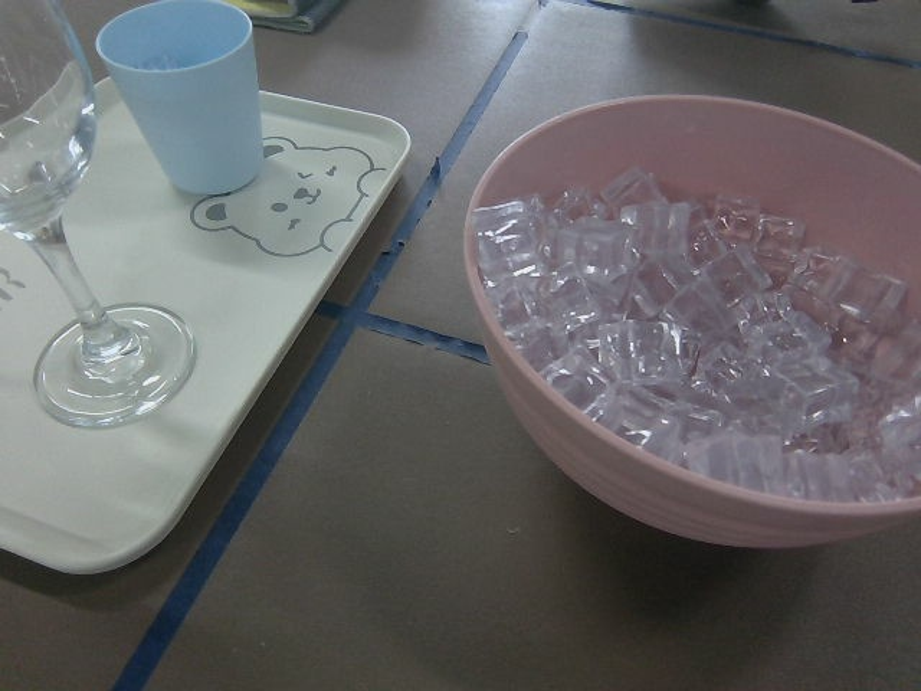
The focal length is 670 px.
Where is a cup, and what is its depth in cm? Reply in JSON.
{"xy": [184, 94], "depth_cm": 33.4}
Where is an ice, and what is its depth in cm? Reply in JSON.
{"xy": [691, 333], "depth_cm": 28.1}
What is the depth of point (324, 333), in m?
0.329
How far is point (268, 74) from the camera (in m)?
0.481
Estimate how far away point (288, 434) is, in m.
0.292
